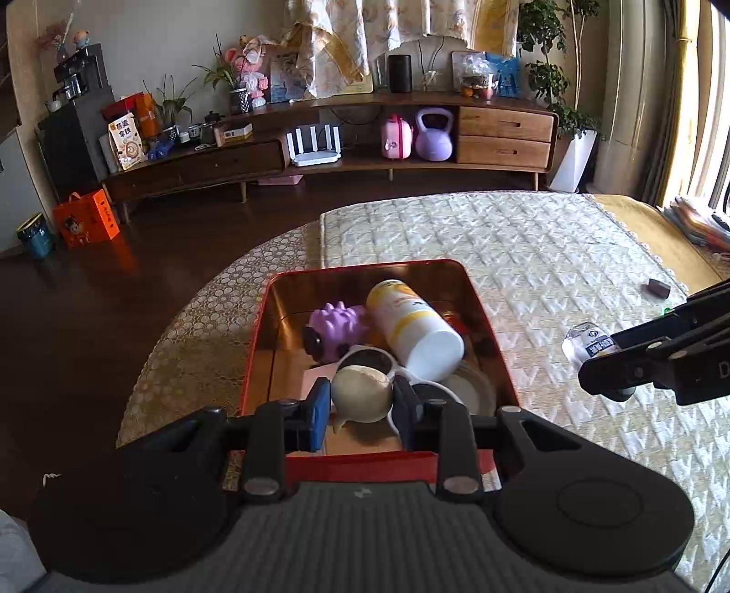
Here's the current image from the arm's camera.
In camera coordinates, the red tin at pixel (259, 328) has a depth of 10.5 in.
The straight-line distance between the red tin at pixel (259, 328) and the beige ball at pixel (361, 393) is 5.8 in.
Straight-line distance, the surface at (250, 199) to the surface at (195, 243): 16.7 in.
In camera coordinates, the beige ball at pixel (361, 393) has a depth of 5.7 in.
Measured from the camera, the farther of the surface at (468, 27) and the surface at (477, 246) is the surface at (468, 27).
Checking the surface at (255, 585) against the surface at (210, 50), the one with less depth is the surface at (255, 585).
